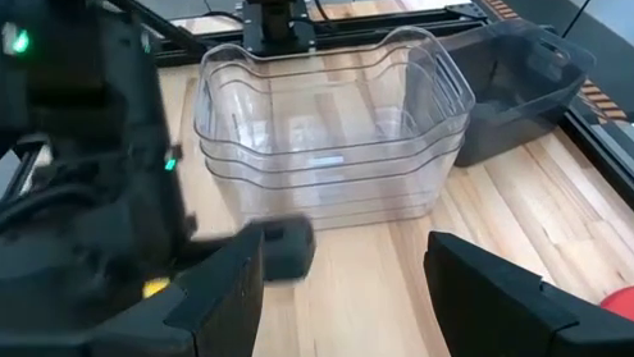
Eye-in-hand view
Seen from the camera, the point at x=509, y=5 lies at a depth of 261.7 centimetres.
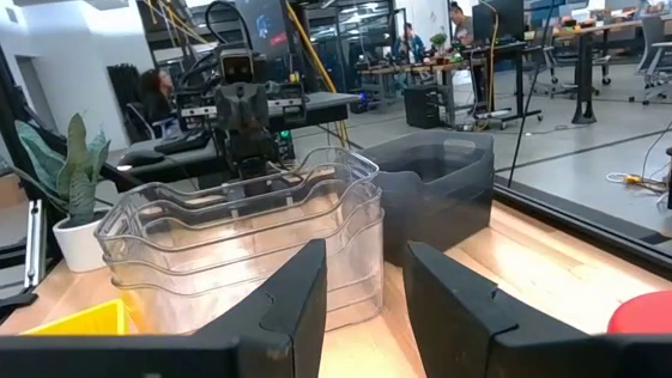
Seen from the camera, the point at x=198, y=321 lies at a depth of 34.3 centimetres.
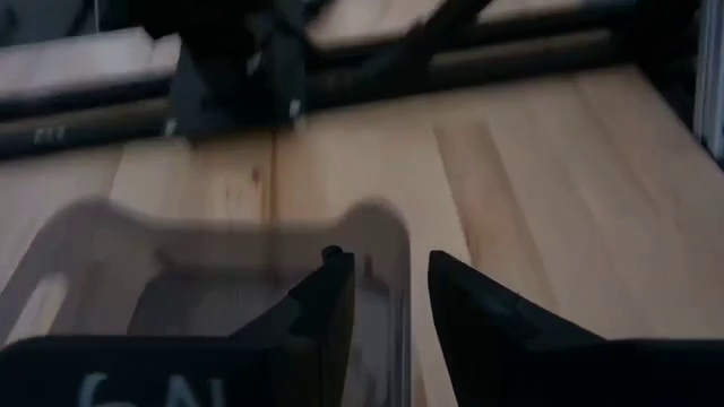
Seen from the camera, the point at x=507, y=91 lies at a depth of 34.4 centimetres.
